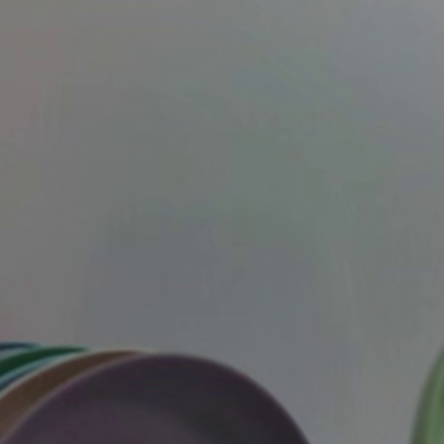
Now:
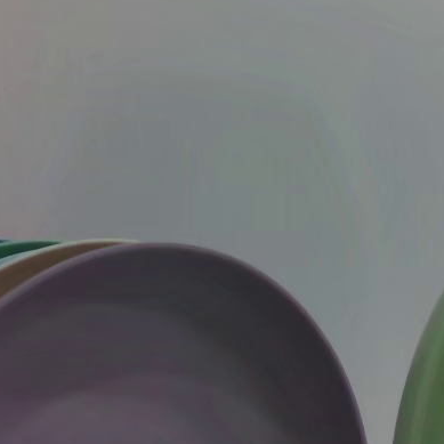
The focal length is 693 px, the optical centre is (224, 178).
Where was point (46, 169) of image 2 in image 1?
[69, 280]
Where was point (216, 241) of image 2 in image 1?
[215, 349]
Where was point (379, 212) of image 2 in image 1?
[363, 326]
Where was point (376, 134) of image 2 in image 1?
[360, 254]
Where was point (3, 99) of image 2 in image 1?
[36, 218]
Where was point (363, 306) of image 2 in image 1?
[348, 414]
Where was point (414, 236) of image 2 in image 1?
[395, 349]
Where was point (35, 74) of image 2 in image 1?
[65, 197]
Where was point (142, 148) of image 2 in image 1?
[153, 263]
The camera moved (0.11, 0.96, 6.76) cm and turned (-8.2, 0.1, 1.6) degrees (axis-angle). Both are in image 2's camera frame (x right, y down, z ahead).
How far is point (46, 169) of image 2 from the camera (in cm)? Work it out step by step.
Match in image 1: (69, 280)
Lens distortion: small
Without the rotation = (69, 280) rotated by (8.2, -0.1, -1.6) degrees = (71, 184)
Disparity in x = 71 − 46 = 25 px
Pixels from centre = 71 − 224 = -153 px
Depth = (focal length × move right − pixels from centre × move ahead) ÷ disparity = (693 × 0.11 − (-153) × 6.76) ÷ 25 = (76.23 − (-1034.28)) ÷ 25 = 1110.51 ÷ 25 = 44.4 cm
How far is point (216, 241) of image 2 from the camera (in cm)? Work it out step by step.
Match in image 1: (215, 349)
Lens distortion: small
Without the rotation = (215, 349) rotated by (8.2, -0.1, -1.6) degrees = (217, 247)
Disparity in y = 247 − 241 = 6 px, too small to triangulate
Depth ≈ 45.9 cm
